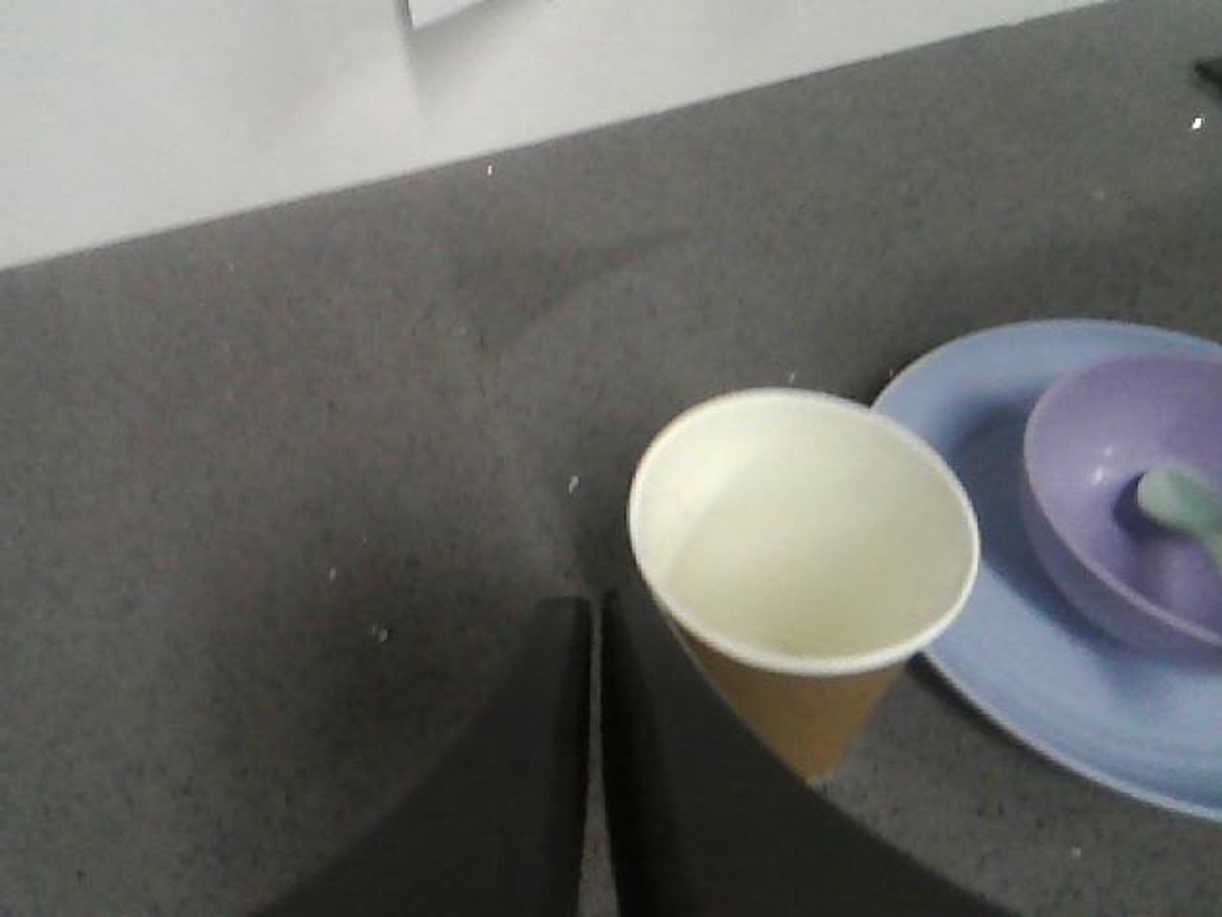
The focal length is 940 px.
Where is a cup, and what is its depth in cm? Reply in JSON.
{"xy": [804, 535], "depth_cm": 29.8}
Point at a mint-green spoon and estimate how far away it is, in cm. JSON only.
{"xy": [1173, 497], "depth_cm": 38.1}
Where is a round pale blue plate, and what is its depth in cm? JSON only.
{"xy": [1131, 717], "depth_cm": 32.4}
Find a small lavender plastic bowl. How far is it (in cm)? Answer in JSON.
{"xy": [1127, 415], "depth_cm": 39.3}
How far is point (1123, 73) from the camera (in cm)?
59.2
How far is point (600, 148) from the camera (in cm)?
56.9
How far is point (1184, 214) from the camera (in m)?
0.505
